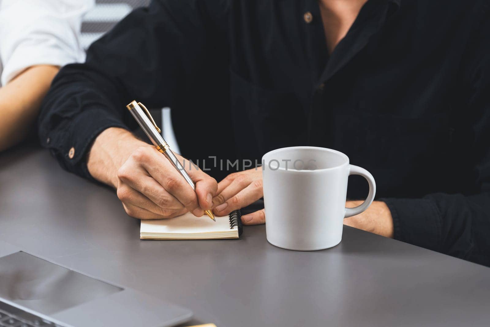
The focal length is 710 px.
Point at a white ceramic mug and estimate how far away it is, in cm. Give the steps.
Pixel: (308, 196)
Edges: (292, 249), (324, 147)
Apparent size = √((324 - 292)² + (249 - 147)²) = 107 px
Physical size ≈ 9.6 cm
Distance from the camera = focal length × physical size / apparent size = 710 × 9.6 / 107 = 63.7 cm
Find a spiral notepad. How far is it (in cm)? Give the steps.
Pixel: (192, 227)
Edges: (139, 230), (240, 224)
Apparent size = √((240 - 139)² + (230 - 224)²) = 101 px
Physical size ≈ 9.7 cm
Distance from the camera = focal length × physical size / apparent size = 710 × 9.7 / 101 = 68.2 cm
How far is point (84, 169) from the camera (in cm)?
81.9
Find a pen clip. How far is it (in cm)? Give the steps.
Pixel: (150, 116)
Edges: (139, 102), (160, 132)
Apparent size = √((160 - 139)² + (132 - 102)²) = 37 px
Physical size ≈ 3.6 cm
Distance from the camera = focal length × physical size / apparent size = 710 × 3.6 / 37 = 69.1 cm
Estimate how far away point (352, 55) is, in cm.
90.7
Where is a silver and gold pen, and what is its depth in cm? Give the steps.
Pixel: (159, 140)
Edges: (131, 101), (215, 221)
Apparent size = √((215 - 131)² + (221 - 101)²) = 146 px
Physical size ≈ 14.2 cm
Distance from the camera = focal length × physical size / apparent size = 710 × 14.2 / 146 = 69.1 cm
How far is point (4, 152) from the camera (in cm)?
93.0
